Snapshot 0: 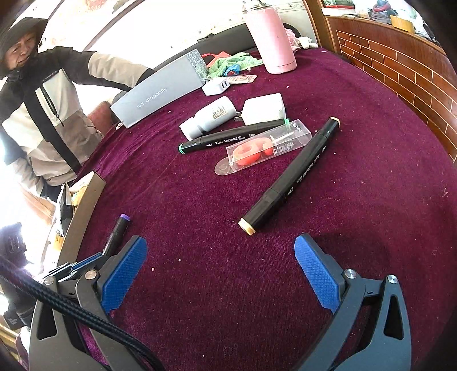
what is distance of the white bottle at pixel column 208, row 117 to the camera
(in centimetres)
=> 22.6 cm
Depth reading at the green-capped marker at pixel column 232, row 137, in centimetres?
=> 20.0 cm
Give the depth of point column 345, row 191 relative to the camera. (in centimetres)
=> 11.2 cm
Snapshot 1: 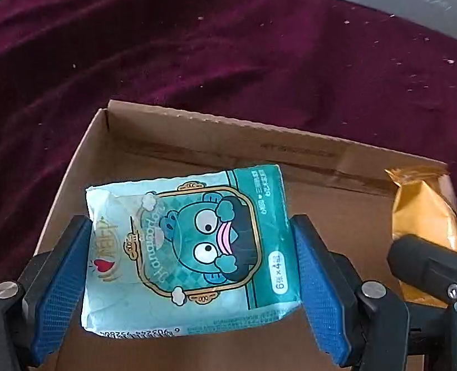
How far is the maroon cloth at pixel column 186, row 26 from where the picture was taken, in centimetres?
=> 24.7 cm
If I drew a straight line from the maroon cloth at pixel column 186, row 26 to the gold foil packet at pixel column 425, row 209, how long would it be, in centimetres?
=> 21.5 cm
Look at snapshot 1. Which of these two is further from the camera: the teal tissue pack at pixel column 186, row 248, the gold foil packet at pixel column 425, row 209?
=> the gold foil packet
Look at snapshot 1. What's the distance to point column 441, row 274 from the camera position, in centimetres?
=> 9.9 cm
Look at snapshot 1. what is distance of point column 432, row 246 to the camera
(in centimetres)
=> 11.1 cm
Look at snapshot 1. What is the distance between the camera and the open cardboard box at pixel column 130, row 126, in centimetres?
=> 16.2 cm
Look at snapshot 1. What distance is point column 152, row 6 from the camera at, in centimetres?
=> 23.7 cm
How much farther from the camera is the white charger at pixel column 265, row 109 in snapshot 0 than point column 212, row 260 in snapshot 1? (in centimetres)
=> 8.3 cm
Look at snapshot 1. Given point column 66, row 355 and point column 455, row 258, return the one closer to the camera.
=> point column 455, row 258
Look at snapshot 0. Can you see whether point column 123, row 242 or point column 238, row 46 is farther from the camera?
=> point column 238, row 46
